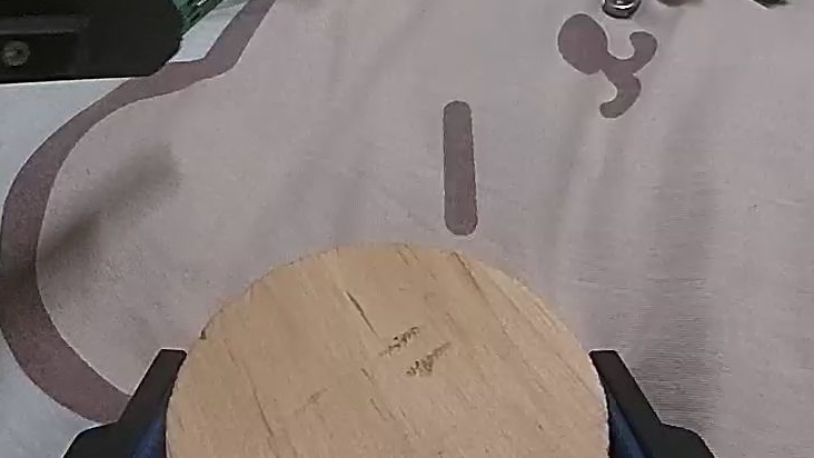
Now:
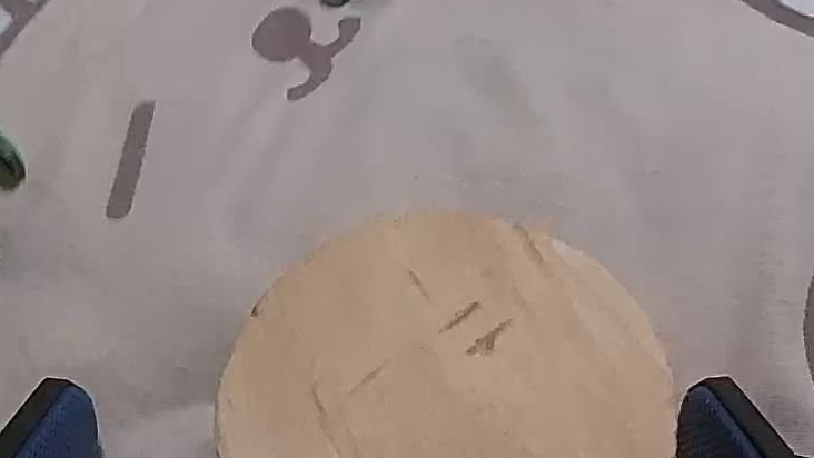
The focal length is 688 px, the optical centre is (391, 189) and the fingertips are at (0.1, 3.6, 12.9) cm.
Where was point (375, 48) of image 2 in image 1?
[678, 67]
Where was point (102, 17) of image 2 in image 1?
[367, 8]
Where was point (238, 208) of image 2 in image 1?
[591, 234]
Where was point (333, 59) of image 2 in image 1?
[637, 75]
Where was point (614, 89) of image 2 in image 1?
out of view
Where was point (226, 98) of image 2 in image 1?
[547, 109]
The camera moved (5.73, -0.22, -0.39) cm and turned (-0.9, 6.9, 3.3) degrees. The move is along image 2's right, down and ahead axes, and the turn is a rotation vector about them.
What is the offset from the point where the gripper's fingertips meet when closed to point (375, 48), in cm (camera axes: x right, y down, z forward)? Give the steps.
In image 1: (678, 67)
Lens distortion: too large to triangulate
Depth ~ 17.4 cm
Right of the camera = (x - centre x) * depth / focal length = (375 - 391) * 17.4 / 688 = -0.4 cm
Down from the camera = (y - centre y) * depth / focal length = (48 - 189) * 17.4 / 688 = -3.6 cm
From the fingertips = (right, down, depth) - fingertips = (-0.4, -3.6, 17.4) - (0.1, 3.6, 12.9) = (-0.5, -7.2, 4.5) cm
Would closing now pinch that exact spot? no
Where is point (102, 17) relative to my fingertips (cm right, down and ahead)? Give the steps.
In image 1: (367, 8)
Lens distortion: too large to triangulate
Depth ~ 20.3 cm
Right of the camera ~ -9.3 cm
Down from the camera ~ -5.6 cm
From the fingertips = (right, down, depth) - fingertips = (-9.3, -5.6, 20.3) - (0.1, 3.6, 12.9) = (-9.4, -9.2, 7.4) cm
Would closing now pinch that exact spot? no
